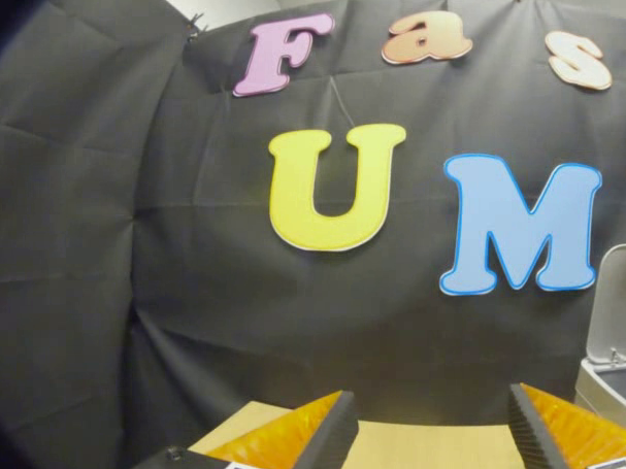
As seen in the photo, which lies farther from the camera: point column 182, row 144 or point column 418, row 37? Point column 182, row 144
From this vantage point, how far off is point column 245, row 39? 93.9 centimetres
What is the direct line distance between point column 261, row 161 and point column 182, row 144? 31.9 centimetres
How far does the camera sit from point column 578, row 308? 54.1 centimetres
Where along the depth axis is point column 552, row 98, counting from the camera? 59.3 centimetres
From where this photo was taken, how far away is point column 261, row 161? 83.0 centimetres
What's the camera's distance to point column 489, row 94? 65.4 centimetres
